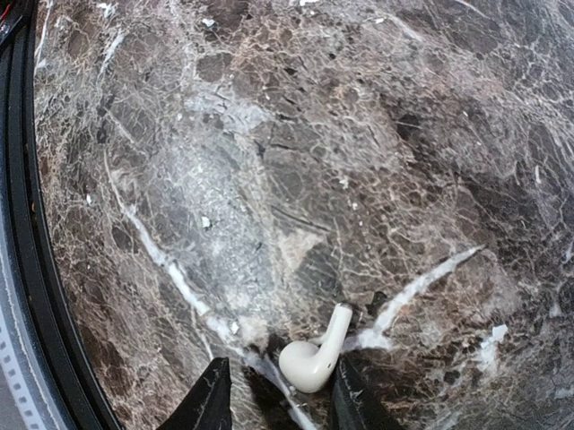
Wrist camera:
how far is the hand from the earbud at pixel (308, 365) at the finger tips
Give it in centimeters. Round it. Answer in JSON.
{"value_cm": 1}
